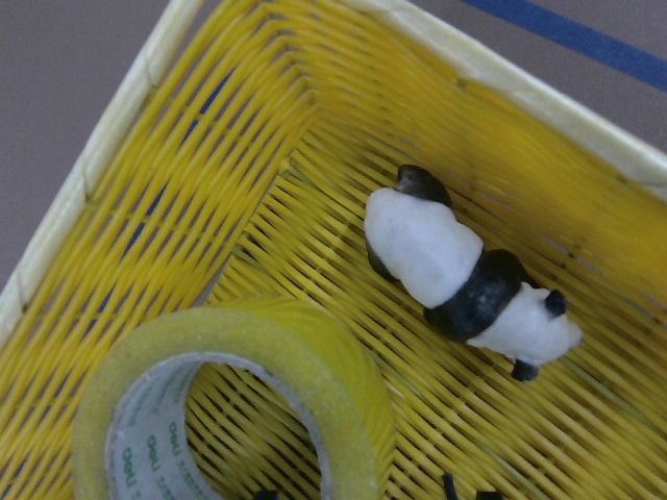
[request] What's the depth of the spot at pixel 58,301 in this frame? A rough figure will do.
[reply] roughly 0.18 m
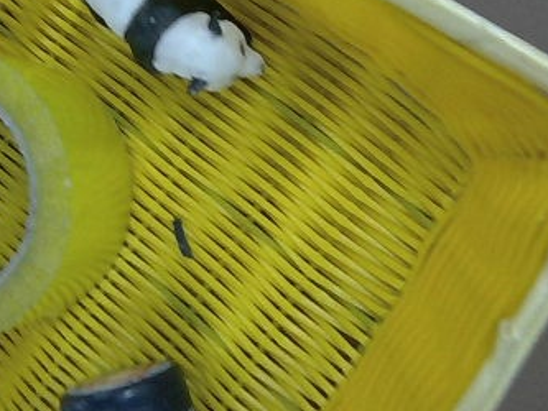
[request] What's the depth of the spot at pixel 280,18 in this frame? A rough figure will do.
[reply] roughly 0.30 m
